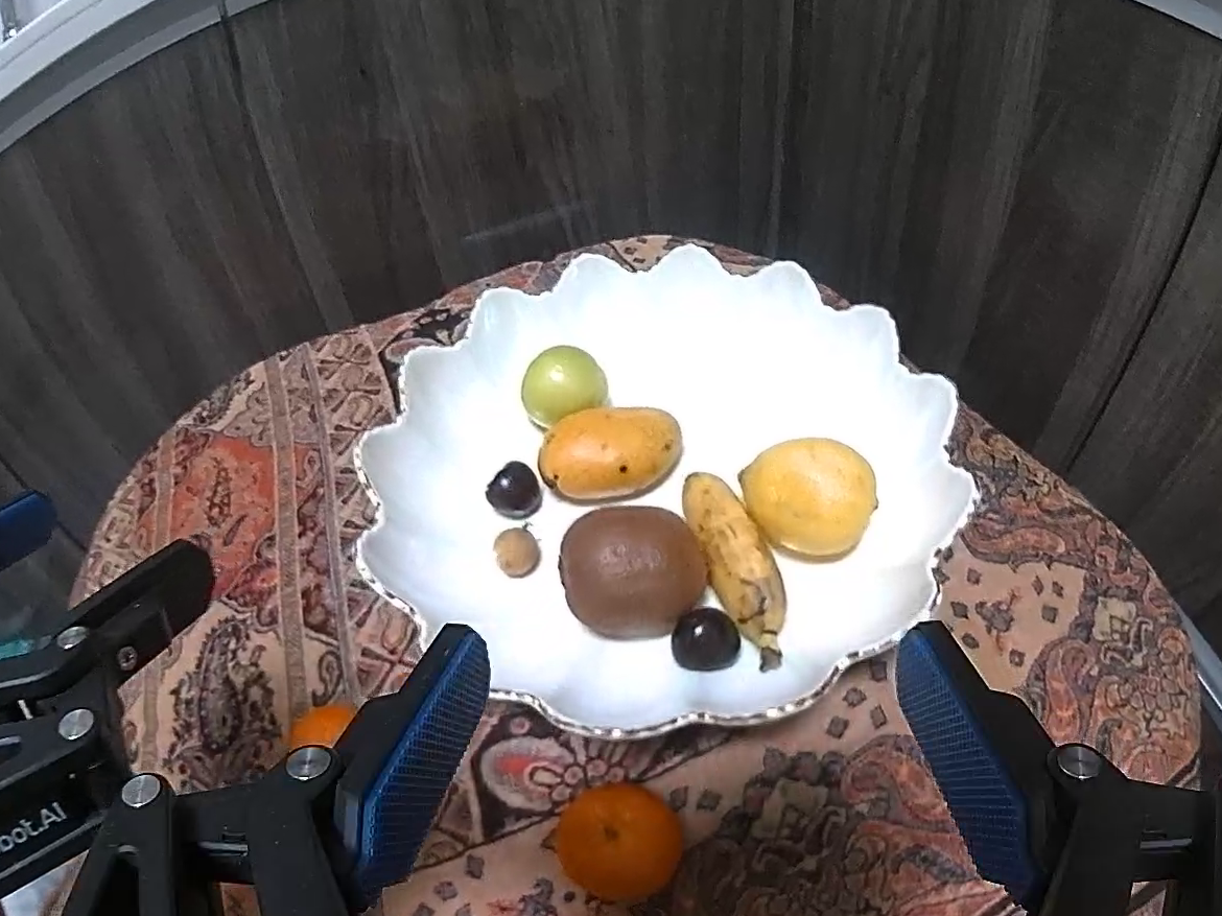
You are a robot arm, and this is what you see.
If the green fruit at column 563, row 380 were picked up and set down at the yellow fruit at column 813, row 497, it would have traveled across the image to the right.
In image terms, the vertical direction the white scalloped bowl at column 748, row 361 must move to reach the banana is down.
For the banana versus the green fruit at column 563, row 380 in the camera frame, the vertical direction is down.
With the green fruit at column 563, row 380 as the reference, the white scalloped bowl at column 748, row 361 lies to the right in the picture.
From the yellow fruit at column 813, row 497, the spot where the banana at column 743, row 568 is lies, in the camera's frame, 31 millimetres left, 30 millimetres down and 5 millimetres back.
